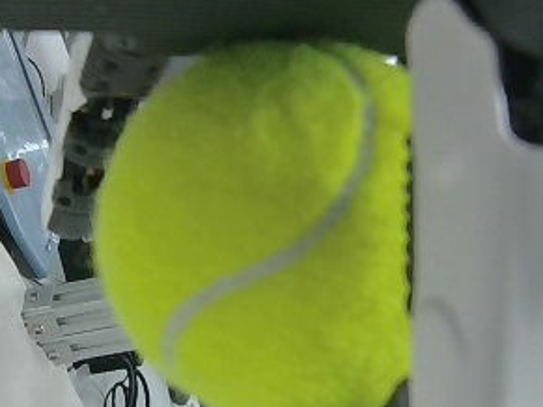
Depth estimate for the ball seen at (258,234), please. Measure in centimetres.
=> ~10 cm
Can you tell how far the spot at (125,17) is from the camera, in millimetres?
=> ~101 mm
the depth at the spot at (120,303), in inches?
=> ~5 in
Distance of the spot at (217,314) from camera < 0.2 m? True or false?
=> true
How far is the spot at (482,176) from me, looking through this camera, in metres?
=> ~0.08 m
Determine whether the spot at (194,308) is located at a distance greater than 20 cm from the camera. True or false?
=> false
